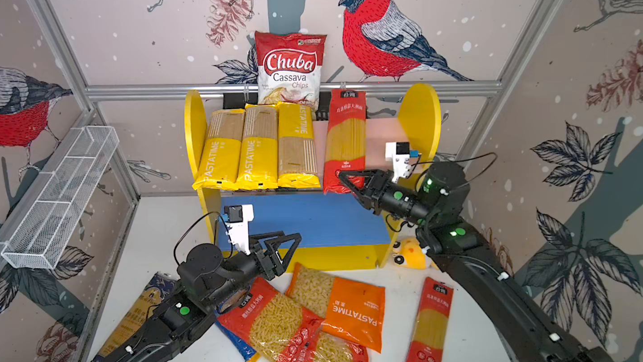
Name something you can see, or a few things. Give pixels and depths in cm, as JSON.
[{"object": "white wire mesh basket", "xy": [80, 170], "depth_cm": 87.0}]
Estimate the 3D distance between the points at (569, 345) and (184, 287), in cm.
54.5
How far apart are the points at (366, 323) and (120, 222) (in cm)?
91.7
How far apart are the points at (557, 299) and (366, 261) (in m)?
0.463
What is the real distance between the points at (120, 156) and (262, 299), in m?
0.716
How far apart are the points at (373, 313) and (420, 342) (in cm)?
13.6
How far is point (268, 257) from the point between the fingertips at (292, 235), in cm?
9.4
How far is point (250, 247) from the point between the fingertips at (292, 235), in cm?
10.1
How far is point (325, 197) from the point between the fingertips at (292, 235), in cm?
10.2
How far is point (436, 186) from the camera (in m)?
0.534
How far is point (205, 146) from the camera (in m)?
0.748
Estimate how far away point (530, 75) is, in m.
0.902
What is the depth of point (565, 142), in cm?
74.5
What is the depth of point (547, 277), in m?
0.808
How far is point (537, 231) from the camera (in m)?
0.823
